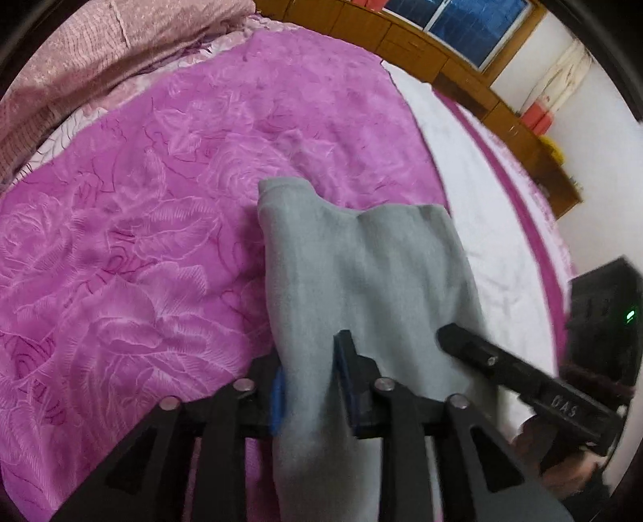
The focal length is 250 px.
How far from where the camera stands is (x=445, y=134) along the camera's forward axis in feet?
1.384

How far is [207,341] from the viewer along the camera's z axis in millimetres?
111

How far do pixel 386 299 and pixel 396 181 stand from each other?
0.164 m

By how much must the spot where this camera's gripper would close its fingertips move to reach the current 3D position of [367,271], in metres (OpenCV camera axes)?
(0.031, -0.036, 0.001)

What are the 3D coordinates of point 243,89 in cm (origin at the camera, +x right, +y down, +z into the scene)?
(-8.1, -22.2, 23.0)

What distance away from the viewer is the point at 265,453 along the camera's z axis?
94mm

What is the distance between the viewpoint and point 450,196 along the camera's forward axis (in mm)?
272

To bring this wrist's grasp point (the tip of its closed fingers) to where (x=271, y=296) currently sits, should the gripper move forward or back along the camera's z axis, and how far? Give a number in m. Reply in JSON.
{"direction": "back", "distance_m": 0.022}

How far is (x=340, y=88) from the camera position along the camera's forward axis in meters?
0.321

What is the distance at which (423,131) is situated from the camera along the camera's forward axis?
35.8 cm

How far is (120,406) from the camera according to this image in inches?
3.06

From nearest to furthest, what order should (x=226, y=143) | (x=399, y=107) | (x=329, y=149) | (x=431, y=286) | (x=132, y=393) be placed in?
(x=132, y=393) < (x=431, y=286) < (x=226, y=143) < (x=329, y=149) < (x=399, y=107)

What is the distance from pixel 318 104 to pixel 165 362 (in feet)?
1.037

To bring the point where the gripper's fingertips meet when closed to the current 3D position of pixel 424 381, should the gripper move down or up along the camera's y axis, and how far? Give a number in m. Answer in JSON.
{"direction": "down", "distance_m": 0.023}

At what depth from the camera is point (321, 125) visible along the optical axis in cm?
23.7

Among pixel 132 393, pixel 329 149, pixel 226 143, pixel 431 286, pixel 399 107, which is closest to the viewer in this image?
pixel 132 393

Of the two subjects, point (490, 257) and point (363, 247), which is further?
point (490, 257)

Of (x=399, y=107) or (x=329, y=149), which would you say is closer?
(x=329, y=149)

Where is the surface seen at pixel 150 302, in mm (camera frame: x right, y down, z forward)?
(-82, 16, 107)

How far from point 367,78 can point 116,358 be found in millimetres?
640

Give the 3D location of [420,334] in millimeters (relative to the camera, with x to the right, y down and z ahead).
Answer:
(61, 34, 125)

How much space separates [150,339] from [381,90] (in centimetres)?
57.0

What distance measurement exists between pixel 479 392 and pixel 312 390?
0.110 meters

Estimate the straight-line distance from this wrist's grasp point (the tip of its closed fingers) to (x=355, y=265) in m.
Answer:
0.046

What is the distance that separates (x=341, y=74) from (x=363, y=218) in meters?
0.417

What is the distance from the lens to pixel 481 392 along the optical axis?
113 mm

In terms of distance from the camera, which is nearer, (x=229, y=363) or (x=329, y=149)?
(x=229, y=363)
